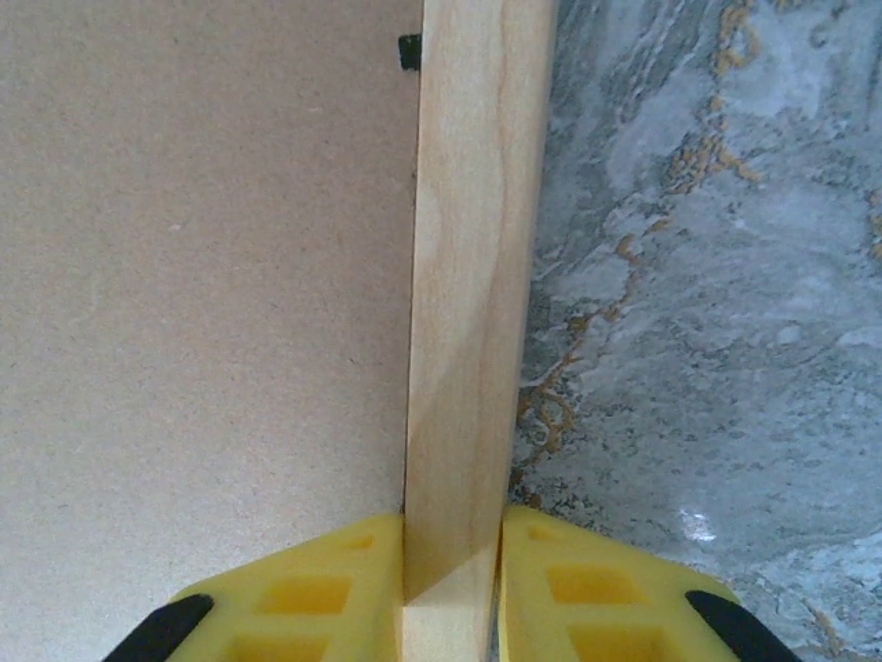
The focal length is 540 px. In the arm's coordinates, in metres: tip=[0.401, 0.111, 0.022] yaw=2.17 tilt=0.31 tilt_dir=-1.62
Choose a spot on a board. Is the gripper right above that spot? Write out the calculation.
Board: pixel (207, 277)
Where the gripper would land: (448, 535)
Error right in the image ≈ -0.046 m
Error up in the image ≈ 0.044 m
Image right, in the arm's axes = (cos(yaw), sin(yaw)) = (cos(2.17), sin(2.17)) = (-0.564, 0.826)
Image up, in the arm's axes = (-sin(yaw), cos(yaw)) = (-0.826, -0.564)
Move = error right · image right + error up · image up = -0.046 · (-0.564, 0.826) + 0.044 · (-0.826, -0.564) = (-0.010, -0.063) m
Goal = tip + move = (0.401, 0.111) + (-0.010, -0.063) = (0.391, 0.048) m
Length of the move = √((-0.010)² + (-0.063)²) = 0.064 m
Lined up (within 0.02 m)? 0.064 ≥ 0.02, so no
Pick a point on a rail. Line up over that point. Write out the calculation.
Rail: pixel (476, 277)
Where the gripper would land: (448, 535)
Error right in the image ≈ 0.006 m
Error up in the image ≈ 0.046 m
Image right, in the arm's axes = (cos(yaw), sin(yaw)) = (cos(2.17), sin(2.17)) = (-0.564, 0.826)
Image up, in the arm's axes = (-sin(yaw), cos(yaw)) = (-0.826, -0.564)
Move = error right · image right + error up · image up = 0.006 · (-0.564, 0.826) + 0.046 · (-0.826, -0.564) = (-0.041, -0.021) m
Goal = tip + move = (0.401, 0.111) + (-0.041, -0.021) = (0.360, 0.090) m
Length of the move = √((-0.041)² + (-0.021)²) = 0.046 m
Already lined up (within 0.02 m)? 0.046 ≥ 0.02, so no
